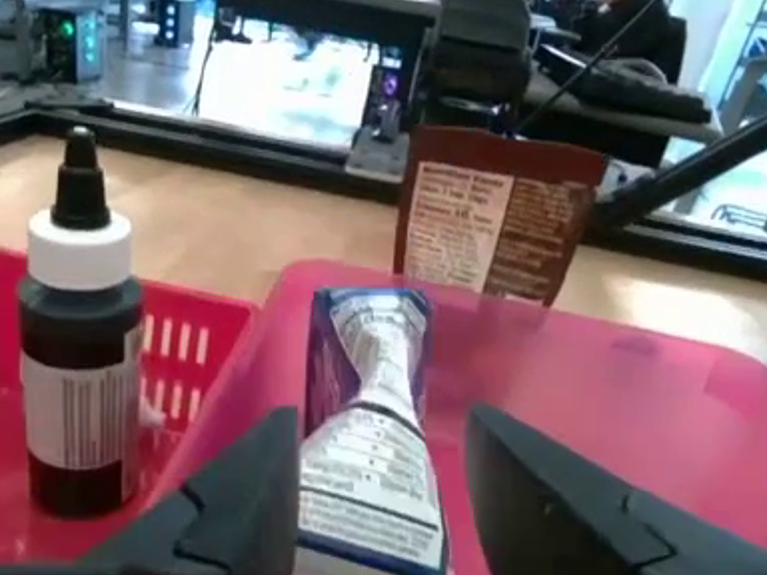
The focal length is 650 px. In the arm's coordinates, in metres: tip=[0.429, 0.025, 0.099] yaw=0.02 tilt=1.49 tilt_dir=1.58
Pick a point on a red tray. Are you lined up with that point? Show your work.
Red tray: at (714, 380)
Going straight down, the gripper lands at: (347, 554)
Error right in the picture ≈ 0.148 m
Error up in the picture ≈ 0.123 m
Picture right, in the arm's axes = (cos(yaw), sin(yaw)) = (cos(0.02), sin(0.02)) = (1.000, 0.020)
Picture up, in the arm's axes = (-sin(yaw), cos(yaw)) = (-0.020, 1.000)
Move = error right · picture right + error up · picture up = 0.148 · (1.000, 0.020) + 0.123 · (-0.020, 1.000) = (0.146, 0.126) m
Target = tip + move = (0.429, 0.025) + (0.146, 0.126) = (0.575, 0.151) m
Distance to move = √(0.146² + 0.126²) = 0.193 m
Lined up (within 0.02 m)? 0.193 ≥ 0.02, so no
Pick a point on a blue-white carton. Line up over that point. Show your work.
Blue-white carton: at (362, 456)
Going straight down, the gripper lands at: (347, 554)
Error right in the picture ≈ 0.002 m
Error up in the picture ≈ 0.021 m
Picture right, in the arm's axes = (cos(yaw), sin(yaw)) = (cos(0.02), sin(0.02)) = (1.000, 0.020)
Picture up, in the arm's axes = (-sin(yaw), cos(yaw)) = (-0.020, 1.000)
Move = error right · picture right + error up · picture up = 0.002 · (1.000, 0.020) + 0.021 · (-0.020, 1.000) = (0.002, 0.021) m
Target = tip + move = (0.429, 0.025) + (0.002, 0.021) = (0.431, 0.046) m
Distance to move = √(0.002² + 0.021²) = 0.021 m
Lined up to begin with (within 0.02 m)? 0.021 ≥ 0.02, so no
